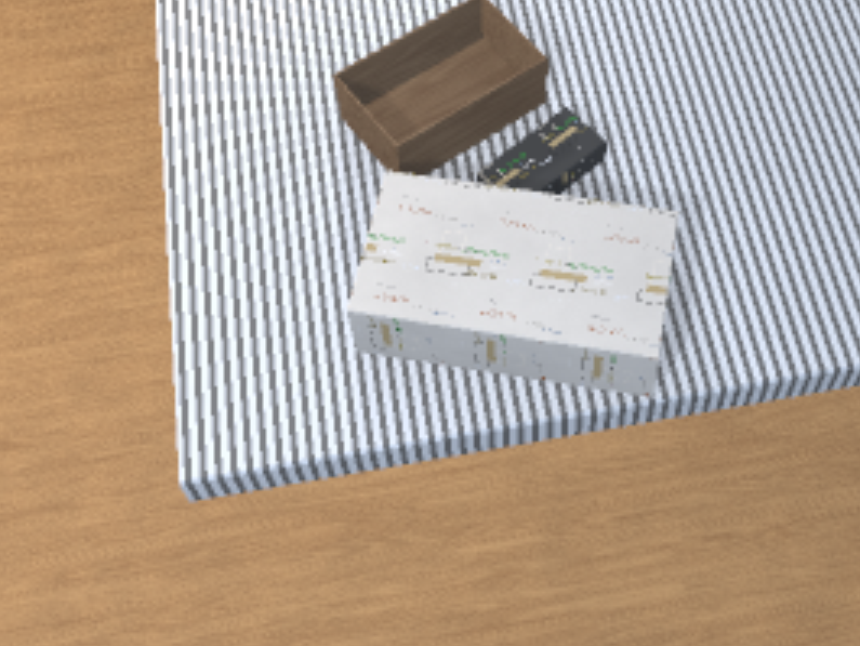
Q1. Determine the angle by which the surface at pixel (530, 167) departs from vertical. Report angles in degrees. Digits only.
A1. 90

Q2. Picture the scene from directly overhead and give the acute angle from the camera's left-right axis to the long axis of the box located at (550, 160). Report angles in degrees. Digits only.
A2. 40

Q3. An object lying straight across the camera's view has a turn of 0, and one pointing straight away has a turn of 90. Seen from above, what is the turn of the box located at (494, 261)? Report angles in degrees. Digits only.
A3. 12

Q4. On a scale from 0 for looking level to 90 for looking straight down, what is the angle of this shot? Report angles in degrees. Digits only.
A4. 61

